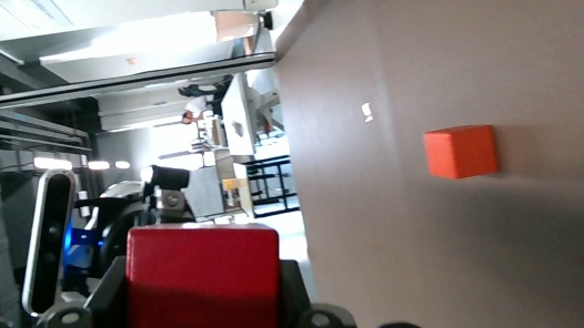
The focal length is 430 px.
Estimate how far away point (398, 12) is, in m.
0.59
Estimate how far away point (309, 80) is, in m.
1.08
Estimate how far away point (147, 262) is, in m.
0.13
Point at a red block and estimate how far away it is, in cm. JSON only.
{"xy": [461, 152], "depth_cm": 43.4}
